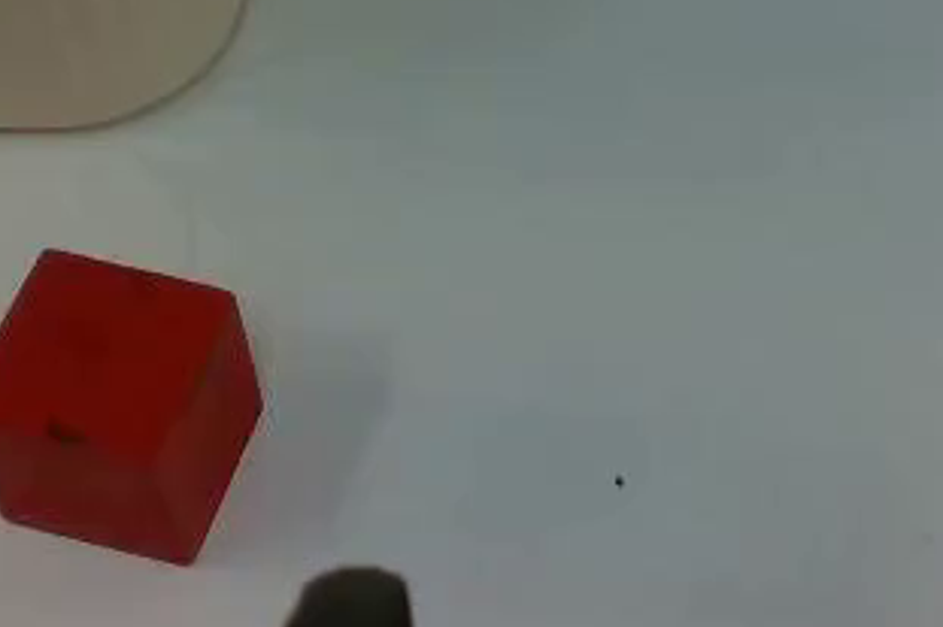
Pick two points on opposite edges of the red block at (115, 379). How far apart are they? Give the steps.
True span: about 6.7 cm
Endpoints: (75, 538), (142, 274)
Span in pixels = sqrt((142 - 75)^2 + (538 - 274)^2) = 272 px
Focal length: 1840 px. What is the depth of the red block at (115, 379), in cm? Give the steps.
Depth = focal length * true span / span in pixels = 1840 * 6.7 / 272 = 45.3 cm
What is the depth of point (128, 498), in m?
0.428
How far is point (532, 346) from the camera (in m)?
0.486
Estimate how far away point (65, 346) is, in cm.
43.0
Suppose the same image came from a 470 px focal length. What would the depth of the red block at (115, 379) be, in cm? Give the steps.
Depth = focal length * true span / span in pixels = 470 * 6.7 / 272 = 11.6 cm
